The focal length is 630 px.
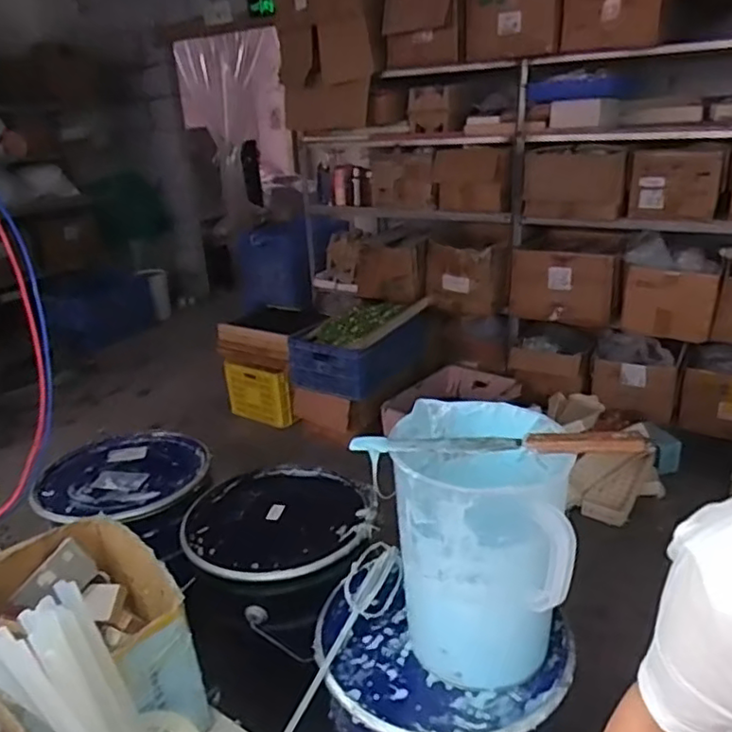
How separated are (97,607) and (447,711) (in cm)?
44.6

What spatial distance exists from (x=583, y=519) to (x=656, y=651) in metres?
1.981

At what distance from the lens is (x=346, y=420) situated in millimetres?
2762

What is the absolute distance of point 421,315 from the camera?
2.921 meters

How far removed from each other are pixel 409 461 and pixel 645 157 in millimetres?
2308

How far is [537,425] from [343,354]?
6.475 ft

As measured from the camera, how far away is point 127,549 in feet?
2.775

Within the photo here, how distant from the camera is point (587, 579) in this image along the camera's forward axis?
2.517 m

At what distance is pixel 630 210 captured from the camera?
264.0cm

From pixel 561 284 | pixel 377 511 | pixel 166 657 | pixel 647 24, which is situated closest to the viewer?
pixel 166 657

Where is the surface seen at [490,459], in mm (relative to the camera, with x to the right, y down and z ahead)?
(151, 113, 769)

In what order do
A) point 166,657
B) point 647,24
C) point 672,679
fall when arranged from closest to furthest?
point 672,679 < point 166,657 < point 647,24

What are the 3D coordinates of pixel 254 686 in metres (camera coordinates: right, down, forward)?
(-0.204, 0.587, 1.162)

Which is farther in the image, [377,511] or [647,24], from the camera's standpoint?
[647,24]

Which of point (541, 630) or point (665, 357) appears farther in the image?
point (665, 357)

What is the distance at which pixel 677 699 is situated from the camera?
0.555 meters

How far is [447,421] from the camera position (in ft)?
2.483

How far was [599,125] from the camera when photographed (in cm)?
257.7

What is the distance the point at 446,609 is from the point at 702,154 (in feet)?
7.819

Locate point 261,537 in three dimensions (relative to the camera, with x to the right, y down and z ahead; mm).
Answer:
(-158, 259, 954)

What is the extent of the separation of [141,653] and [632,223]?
8.476 feet

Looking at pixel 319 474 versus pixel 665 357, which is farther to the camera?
pixel 665 357

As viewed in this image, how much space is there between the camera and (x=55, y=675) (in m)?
0.560
